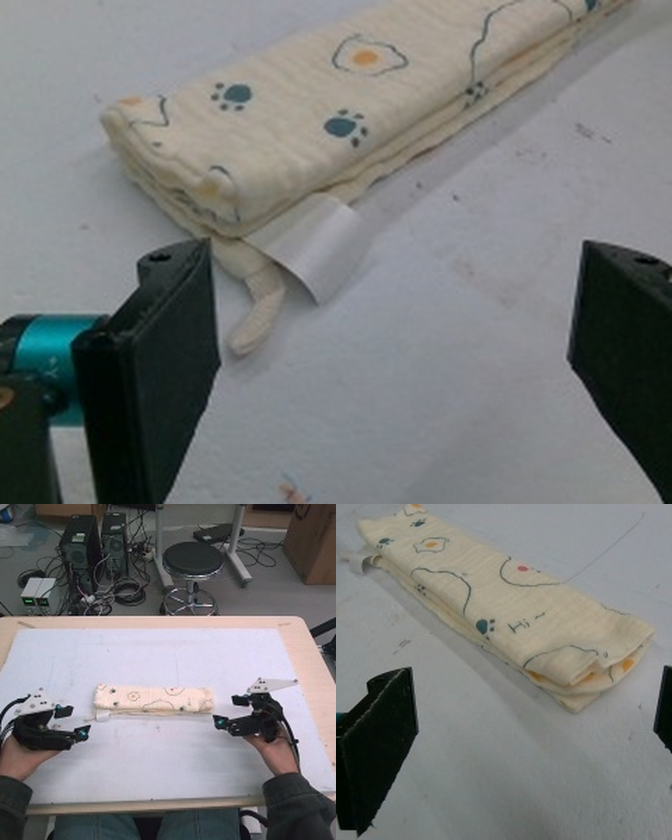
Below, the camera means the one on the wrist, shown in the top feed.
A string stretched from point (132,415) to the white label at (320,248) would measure 11.3 centimeters.
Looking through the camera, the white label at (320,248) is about 18.0 centimeters away.
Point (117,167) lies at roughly 20.9 centimeters from the camera.
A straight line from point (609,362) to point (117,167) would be 17.8 centimeters long.
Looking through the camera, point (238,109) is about 20.4 centimeters away.
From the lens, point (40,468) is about 5.6 centimeters away.
